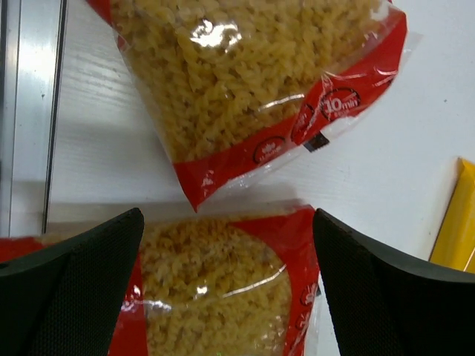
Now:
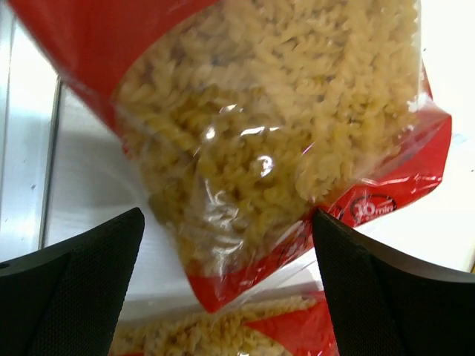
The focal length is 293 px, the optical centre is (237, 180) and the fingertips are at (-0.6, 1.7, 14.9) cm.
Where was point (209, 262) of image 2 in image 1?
[192, 149]
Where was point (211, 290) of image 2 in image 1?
[195, 179]
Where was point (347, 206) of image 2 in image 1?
[318, 107]
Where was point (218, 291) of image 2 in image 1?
[203, 178]
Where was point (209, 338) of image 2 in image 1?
[198, 233]
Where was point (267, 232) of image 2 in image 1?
[242, 116]
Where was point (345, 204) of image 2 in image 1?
[315, 105]
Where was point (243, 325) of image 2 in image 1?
[228, 225]
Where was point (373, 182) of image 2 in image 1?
[338, 76]
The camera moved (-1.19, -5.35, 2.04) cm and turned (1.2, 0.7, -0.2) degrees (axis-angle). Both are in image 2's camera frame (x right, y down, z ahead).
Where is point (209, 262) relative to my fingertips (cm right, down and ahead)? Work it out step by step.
In image 1: (192, 149)
Lens distortion: small
Corrected for the turn = (192, 149) rotated by (-1.2, -0.7, 0.2) degrees = (189, 155)
Parallax in y = 155 - 262 = -107 px
Pixels from centre = 155 - 180 = -25 px
Depth = (focal length * move down - pixels from centre * move ahead) / parallax = (293 * (-5.35) - (-25) * 2.04) / (-107) = (-1567.55 - (-51)) / (-107) = -1516.55 / (-107) = 14.2 cm
Right of the camera = (x - centre x) * depth / focal length = (209 - 237) * 14.2 / 293 = -1.4 cm
Down from the camera = (y - centre y) * depth / focal length = (262 - 180) * 14.2 / 293 = 4.0 cm
From the fingertips = (right, down, depth) - fingertips = (-1.4, 4.0, 14.2) - (-0.6, 1.7, 14.9) = (-0.8, 2.3, -0.7) cm
Would closing now pinch that exact spot? yes
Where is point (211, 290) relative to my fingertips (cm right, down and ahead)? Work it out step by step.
In image 1: (195, 179)
Lens distortion: small
Corrected for the turn = (195, 179) rotated by (-1.2, -0.7, 0.2) degrees = (191, 185)
Parallax in y = 185 - 290 = -105 px
Pixels from centre = 185 - 180 = 5 px
Depth = (focal length * move down - pixels from centre * move ahead) / parallax = (293 * (-5.35) - 5 * 2.04) / (-105) = (-1567.55 - 10.2) / (-105) = -1577.75 / (-105) = 15.0 cm
Right of the camera = (x - centre x) * depth / focal length = (211 - 237) * 15.0 / 293 = -1.3 cm
Down from the camera = (y - centre y) * depth / focal length = (290 - 180) * 15.0 / 293 = 5.6 cm
From the fingertips = (right, down, depth) - fingertips = (-1.3, 5.6, 15.0) - (-0.6, 1.7, 14.9) = (-0.7, 3.9, 0.1) cm
Would closing now pinch that exact spot? no
